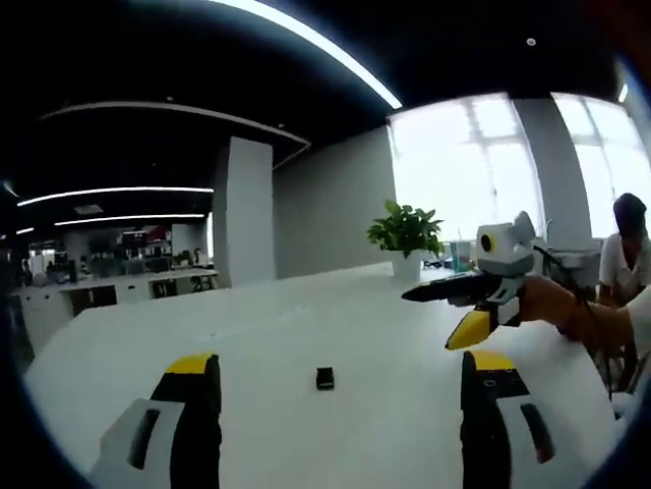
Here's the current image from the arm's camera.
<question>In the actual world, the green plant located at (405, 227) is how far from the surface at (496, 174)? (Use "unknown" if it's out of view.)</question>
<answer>Around 1.79 metres.</answer>
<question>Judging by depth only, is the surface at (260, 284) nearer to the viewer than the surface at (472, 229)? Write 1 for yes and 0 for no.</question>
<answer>1</answer>
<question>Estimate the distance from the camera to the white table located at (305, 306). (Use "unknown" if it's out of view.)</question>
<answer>Around 0.57 metres.</answer>
